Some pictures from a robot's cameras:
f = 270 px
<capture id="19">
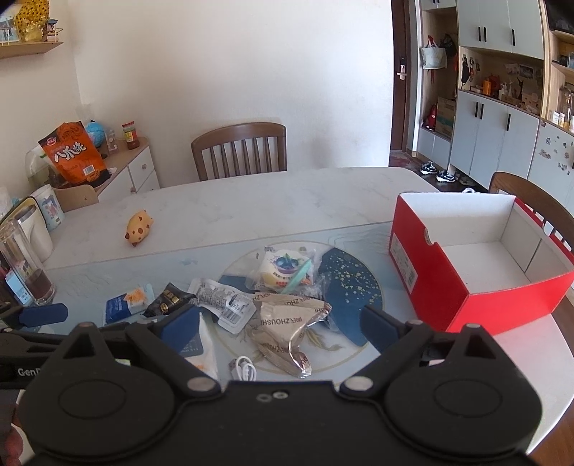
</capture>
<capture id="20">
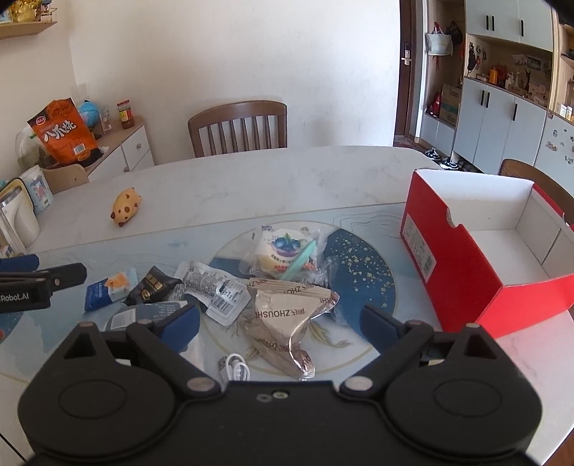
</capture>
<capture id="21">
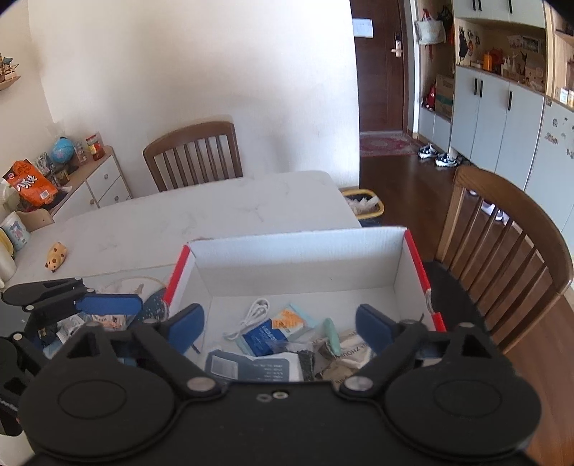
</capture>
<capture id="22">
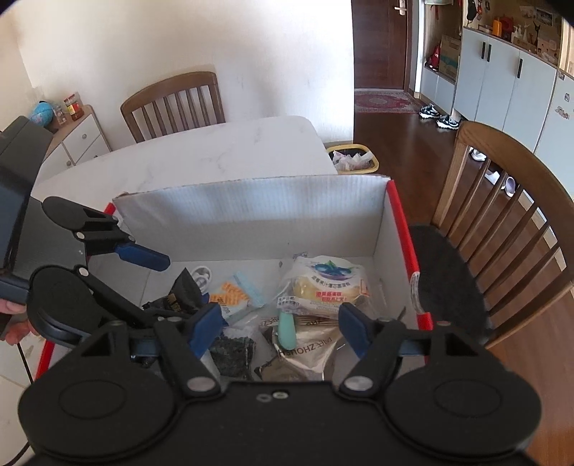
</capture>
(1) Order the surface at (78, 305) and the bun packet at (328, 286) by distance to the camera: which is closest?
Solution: The surface at (78, 305).
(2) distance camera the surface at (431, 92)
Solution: Around 205.1 centimeters.
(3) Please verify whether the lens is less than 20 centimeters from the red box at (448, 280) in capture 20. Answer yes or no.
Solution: No.
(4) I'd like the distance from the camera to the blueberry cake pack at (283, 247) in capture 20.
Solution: Around 32.0 centimeters.
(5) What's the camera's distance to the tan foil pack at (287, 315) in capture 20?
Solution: Around 23.6 centimeters.
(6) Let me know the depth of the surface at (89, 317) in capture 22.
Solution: Around 11.1 centimeters.
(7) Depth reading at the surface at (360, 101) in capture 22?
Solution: Around 229.3 centimeters.
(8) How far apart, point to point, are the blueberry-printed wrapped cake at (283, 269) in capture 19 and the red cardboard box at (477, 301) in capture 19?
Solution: Around 24.9 centimeters.
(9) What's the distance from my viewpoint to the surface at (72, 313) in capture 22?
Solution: Around 10.4 centimeters.
